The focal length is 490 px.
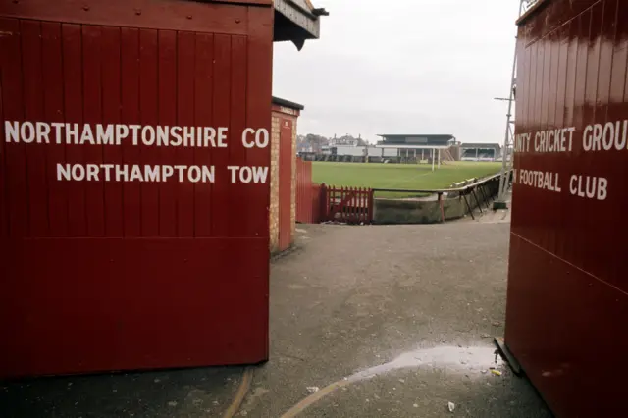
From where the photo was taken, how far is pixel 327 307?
662cm

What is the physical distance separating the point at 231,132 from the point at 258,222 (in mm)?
831

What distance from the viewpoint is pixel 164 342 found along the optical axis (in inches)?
177

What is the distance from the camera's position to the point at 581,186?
11.2 ft

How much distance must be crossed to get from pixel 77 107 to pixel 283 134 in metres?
5.62

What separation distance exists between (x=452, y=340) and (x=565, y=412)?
190cm

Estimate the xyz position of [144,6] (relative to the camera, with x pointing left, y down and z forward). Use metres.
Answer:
(1.41, -1.69, 4.10)

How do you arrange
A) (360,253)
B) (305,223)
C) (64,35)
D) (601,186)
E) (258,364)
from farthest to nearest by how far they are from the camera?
(305,223), (360,253), (258,364), (64,35), (601,186)

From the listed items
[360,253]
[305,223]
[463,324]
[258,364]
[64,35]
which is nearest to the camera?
[64,35]

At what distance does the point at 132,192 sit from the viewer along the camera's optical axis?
168 inches

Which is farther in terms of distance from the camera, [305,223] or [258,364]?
[305,223]

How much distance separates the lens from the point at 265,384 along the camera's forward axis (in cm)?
436

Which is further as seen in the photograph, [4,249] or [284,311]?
[284,311]

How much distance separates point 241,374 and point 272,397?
0.51 m

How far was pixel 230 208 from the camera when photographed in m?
4.41

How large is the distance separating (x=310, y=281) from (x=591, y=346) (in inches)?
201

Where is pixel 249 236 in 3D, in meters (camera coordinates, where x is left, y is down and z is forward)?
(0.58, 0.25, 4.47)

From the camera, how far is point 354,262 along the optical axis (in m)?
9.46

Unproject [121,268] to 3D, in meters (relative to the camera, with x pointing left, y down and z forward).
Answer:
(1.70, 0.52, 4.33)

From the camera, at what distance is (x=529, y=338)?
4406 mm

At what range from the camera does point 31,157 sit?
13.4ft

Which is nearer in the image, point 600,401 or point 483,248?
point 600,401

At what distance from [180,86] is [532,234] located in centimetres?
337
